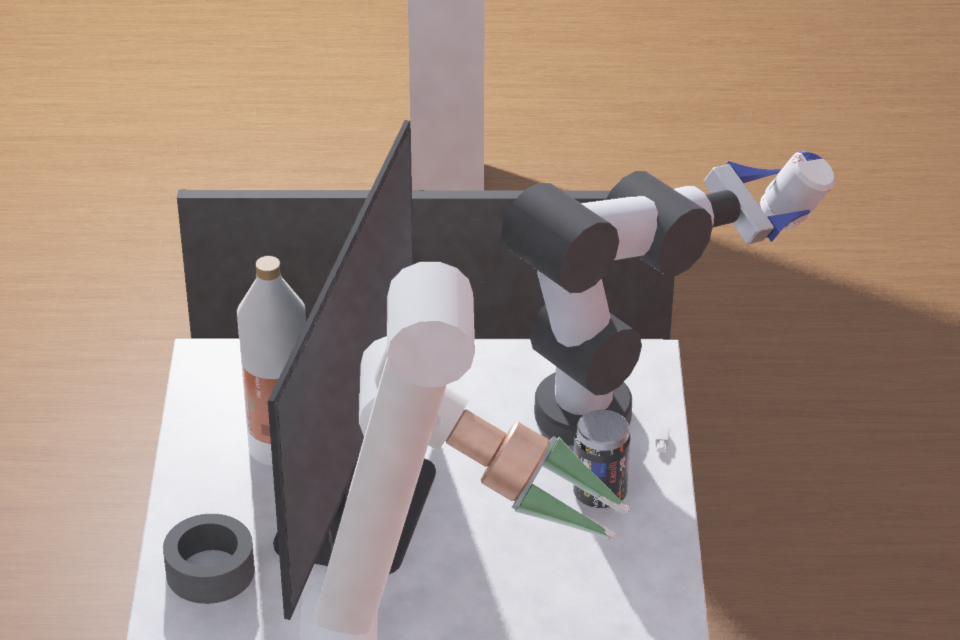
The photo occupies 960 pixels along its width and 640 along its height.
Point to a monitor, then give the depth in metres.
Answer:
(331,383), 2.748 metres

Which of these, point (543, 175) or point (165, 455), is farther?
point (543, 175)

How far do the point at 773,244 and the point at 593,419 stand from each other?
1800mm

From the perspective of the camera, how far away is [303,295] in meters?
3.48

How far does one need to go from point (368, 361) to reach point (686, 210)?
62.3 cm

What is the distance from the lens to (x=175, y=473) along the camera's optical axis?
10.014 feet

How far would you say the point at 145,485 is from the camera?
4.12m

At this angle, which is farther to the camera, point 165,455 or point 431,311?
point 165,455

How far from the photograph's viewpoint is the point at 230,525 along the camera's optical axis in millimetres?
2908

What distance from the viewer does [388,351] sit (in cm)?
231.8

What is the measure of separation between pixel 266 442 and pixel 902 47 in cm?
266.5

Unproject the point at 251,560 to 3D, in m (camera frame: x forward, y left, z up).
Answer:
(2.883, 0.288, -0.303)

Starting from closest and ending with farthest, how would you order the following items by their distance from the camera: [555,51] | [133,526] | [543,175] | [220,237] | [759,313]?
[220,237], [133,526], [759,313], [543,175], [555,51]

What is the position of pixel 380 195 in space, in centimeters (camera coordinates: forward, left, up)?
(284.0, 12.4, 15.5)

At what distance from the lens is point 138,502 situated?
408.9cm

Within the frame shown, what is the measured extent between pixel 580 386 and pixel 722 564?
3.328ft

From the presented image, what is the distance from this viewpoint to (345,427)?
285.2cm

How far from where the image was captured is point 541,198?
2885 mm
